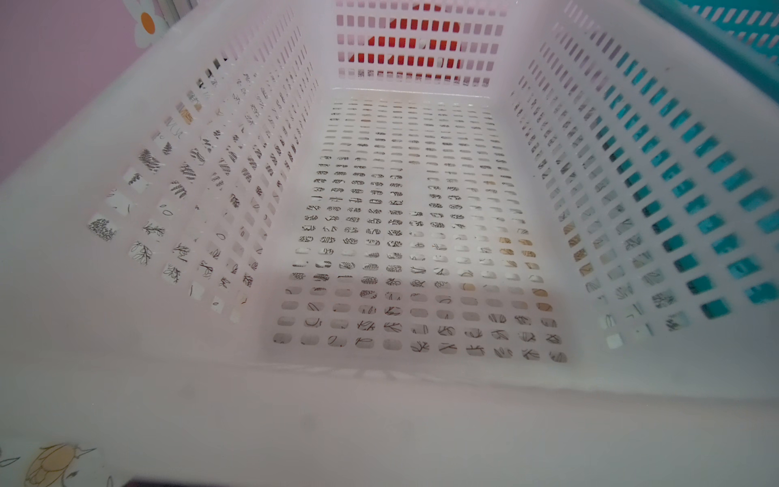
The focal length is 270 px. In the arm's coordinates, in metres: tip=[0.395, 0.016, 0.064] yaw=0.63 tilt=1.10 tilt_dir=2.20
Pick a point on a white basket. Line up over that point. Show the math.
White basket: pixel (493, 214)
Where the gripper would land: (376, 430)
Gap right in the picture ~ 0.092 m
Gap up in the picture ~ 0.131 m
Picture right, in the arm's axes = (cos(yaw), sin(yaw)) = (cos(0.63), sin(0.63)) = (0.808, 0.589)
Picture up, in the arm's axes = (-sin(yaw), cos(yaw)) = (-0.589, 0.808)
Move = gap right * picture right + gap up * picture up = 0.092 * (0.808, 0.589) + 0.131 * (-0.589, 0.808) = (-0.003, 0.160) m
Target = tip + move = (0.395, 0.016) + (-0.003, 0.160) = (0.392, 0.176) m
Distance to move = sqrt((-0.003)**2 + 0.160**2) = 0.160 m
Already lined up (within 0.02 m)? 0.160 >= 0.02, so no
